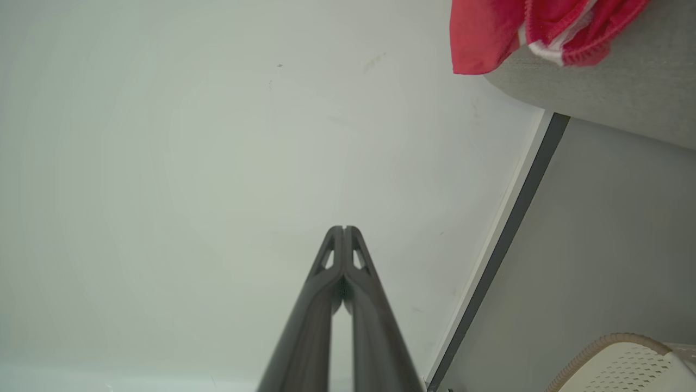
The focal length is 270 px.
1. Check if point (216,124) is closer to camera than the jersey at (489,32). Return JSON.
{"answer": false}
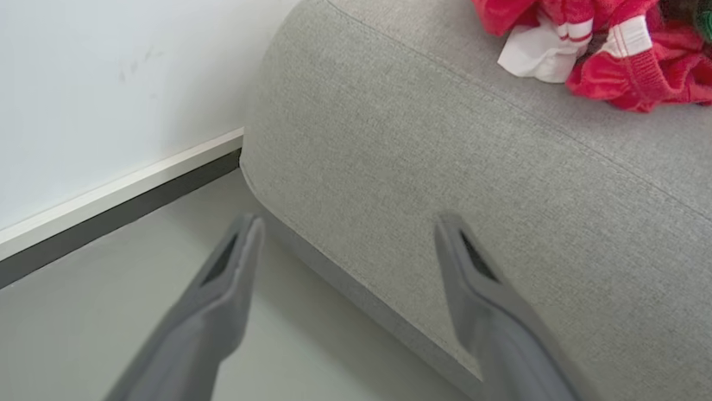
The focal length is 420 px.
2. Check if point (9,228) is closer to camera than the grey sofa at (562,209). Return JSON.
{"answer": false}
